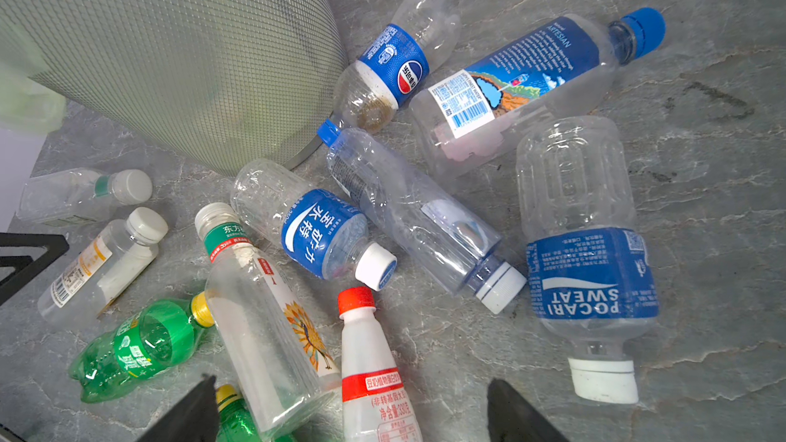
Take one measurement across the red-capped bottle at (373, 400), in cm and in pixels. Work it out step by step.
Real size ≈ 4.6 cm
Edge pixels: (342, 406), (408, 395)
Apparent size = sqrt((408 - 342)^2 + (406 - 395)^2) = 67 px
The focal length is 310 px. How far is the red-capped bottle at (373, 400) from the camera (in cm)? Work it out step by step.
Depth = focal length * real size / apparent size = 310 * 4.6 / 67 = 21.3 cm
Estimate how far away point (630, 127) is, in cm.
24.6
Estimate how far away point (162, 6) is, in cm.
17.5
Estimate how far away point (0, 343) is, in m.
0.444
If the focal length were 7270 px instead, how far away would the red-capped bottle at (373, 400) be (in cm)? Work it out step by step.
Depth = focal length * real size / apparent size = 7270 * 4.6 / 67 = 499.1 cm
